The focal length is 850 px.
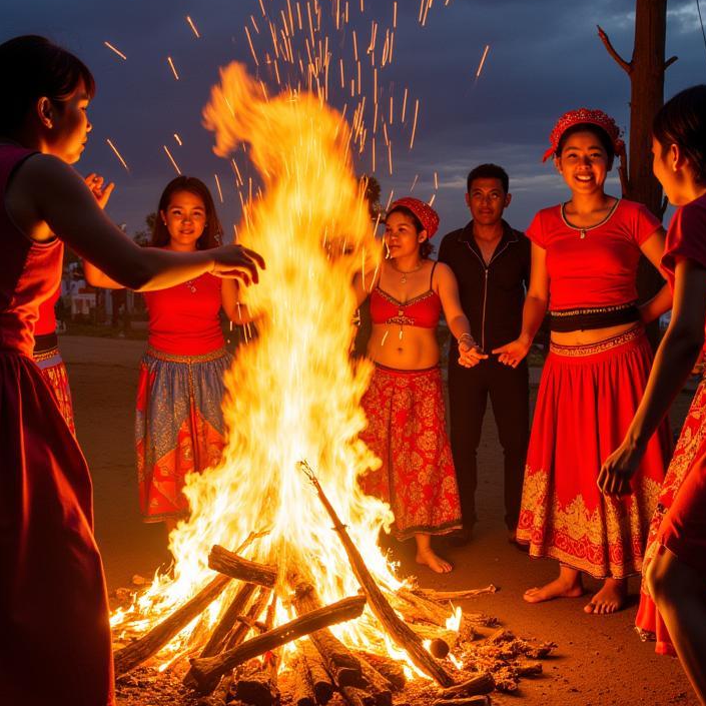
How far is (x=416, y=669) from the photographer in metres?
3.86

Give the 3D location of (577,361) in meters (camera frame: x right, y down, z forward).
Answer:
(1.27, 0.04, 4.85)

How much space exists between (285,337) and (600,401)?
1884 mm

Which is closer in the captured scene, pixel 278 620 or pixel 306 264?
pixel 278 620

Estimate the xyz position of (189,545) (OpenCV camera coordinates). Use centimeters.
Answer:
(-90, 105, 468)

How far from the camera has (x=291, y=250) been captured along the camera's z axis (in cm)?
534

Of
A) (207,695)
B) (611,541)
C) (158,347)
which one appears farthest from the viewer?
(158,347)

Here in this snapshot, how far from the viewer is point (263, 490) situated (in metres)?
4.72

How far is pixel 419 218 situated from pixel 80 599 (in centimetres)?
388

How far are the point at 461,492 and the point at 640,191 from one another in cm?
262

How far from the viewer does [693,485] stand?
9.18 feet

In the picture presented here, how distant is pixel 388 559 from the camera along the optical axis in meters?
5.73

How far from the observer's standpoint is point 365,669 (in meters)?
3.69

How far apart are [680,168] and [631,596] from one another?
9.63ft

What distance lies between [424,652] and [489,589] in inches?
51.0

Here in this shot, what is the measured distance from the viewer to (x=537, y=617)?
4657 millimetres

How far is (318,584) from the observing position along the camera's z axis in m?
4.31

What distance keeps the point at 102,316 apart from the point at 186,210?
36.8m

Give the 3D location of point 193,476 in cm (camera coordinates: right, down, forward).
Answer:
(-100, 77, 533)

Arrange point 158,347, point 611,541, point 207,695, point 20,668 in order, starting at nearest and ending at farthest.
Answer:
1. point 20,668
2. point 207,695
3. point 611,541
4. point 158,347

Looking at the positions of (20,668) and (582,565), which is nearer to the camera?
(20,668)

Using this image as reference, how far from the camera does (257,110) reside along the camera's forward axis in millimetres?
5437
